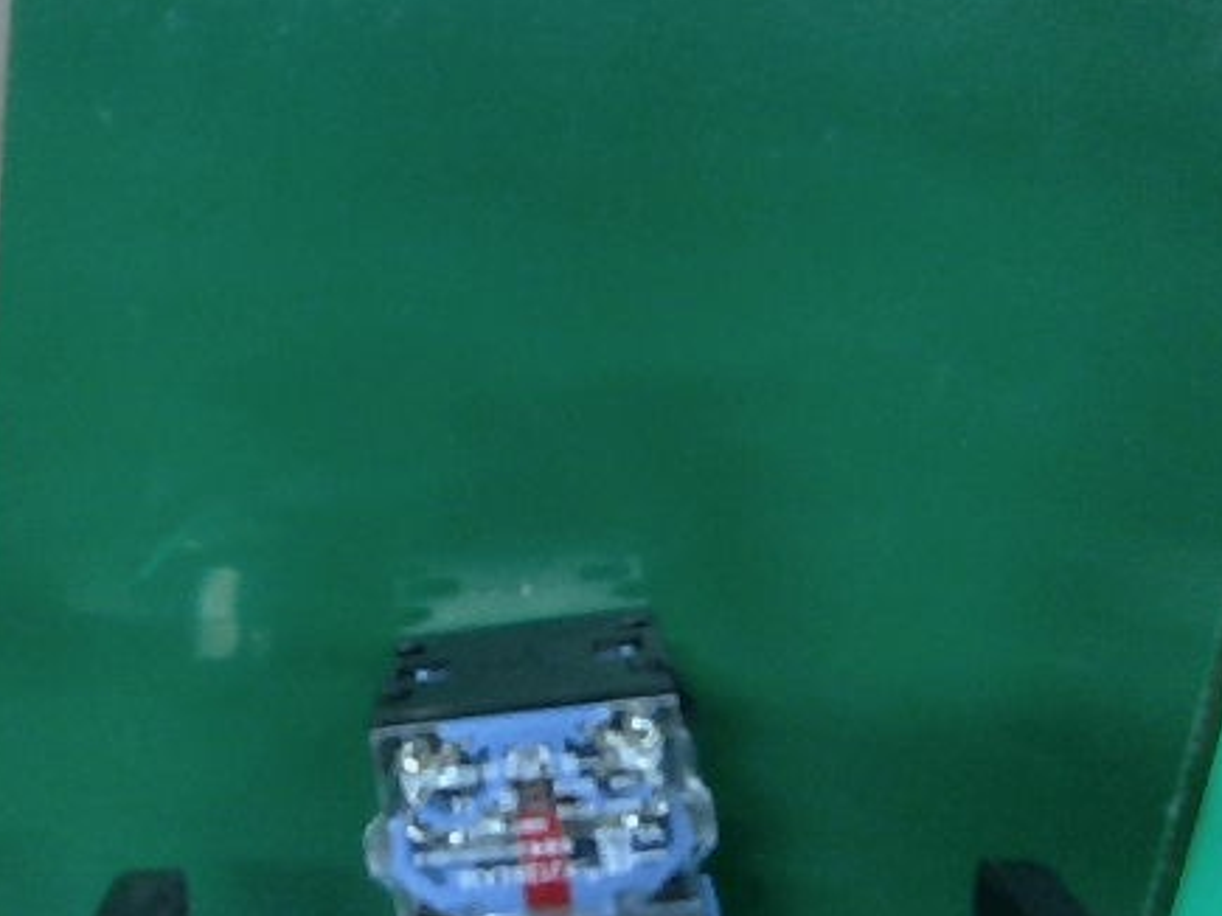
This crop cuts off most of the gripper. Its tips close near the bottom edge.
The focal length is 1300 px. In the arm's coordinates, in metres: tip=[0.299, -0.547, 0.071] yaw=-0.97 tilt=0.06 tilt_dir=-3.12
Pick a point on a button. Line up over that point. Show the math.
Button: at (535, 821)
Where the gripper would land: (576, 906)
Offset right in the image ≈ -0.005 m
Offset up in the image ≈ 0.018 m
Image right, in the arm's axes = (cos(yaw), sin(yaw)) = (cos(-0.97), sin(-0.97)) = (0.565, -0.825)
Image up, in the arm's axes = (-sin(yaw), cos(yaw)) = (0.825, 0.565)
Move = offset right × image right + offset up × image up = -0.005 × (0.565, -0.825) + 0.018 × (0.825, 0.565) = (0.012, 0.014) m
Goal = tip + move = (0.299, -0.547) + (0.012, 0.014) = (0.311, -0.533) m
Distance to move = √(0.012² + 0.014²) = 0.018 m
Lined up already (within 0.02 m)? 0.018 < 0.02, so yes
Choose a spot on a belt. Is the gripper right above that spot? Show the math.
Belt: at (698, 175)
Where the gripper would land: (576, 906)
Offset right in the image ≈ 0.014 m
Offset up in the image ≈ 0.088 m
Image right, in the arm's axes = (cos(yaw), sin(yaw)) = (cos(-0.97), sin(-0.97)) = (0.565, -0.825)
Image up, in the arm's axes = (-sin(yaw), cos(yaw)) = (0.825, 0.565)
Move = offset right × image right + offset up × image up = 0.014 × (0.565, -0.825) + 0.088 × (0.825, 0.565) = (0.081, 0.038) m
Goal = tip + move = (0.299, -0.547) + (0.081, 0.038) = (0.380, -0.509) m
Distance to move = √(0.081² + 0.038²) = 0.089 m
Lined up (within 0.02 m)? 0.089 ≥ 0.02, so no
